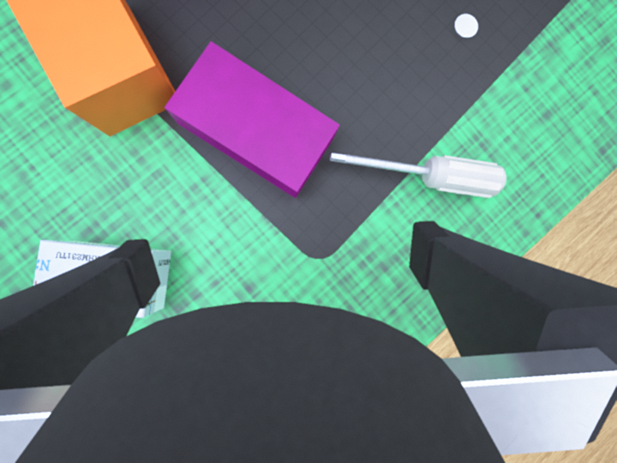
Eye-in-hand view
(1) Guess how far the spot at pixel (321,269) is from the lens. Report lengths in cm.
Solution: Somewhere near 22.7 cm.
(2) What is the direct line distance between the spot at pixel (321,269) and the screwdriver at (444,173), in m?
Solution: Roughly 0.105 m.
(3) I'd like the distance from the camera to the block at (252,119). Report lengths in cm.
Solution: Approximately 20.1 cm.
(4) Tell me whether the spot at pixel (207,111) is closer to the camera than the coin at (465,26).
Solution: Yes.
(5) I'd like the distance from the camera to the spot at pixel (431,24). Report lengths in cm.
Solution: Roughly 24.3 cm from the viewpoint.
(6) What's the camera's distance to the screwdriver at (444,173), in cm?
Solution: The camera is 21.4 cm from the screwdriver at (444,173).
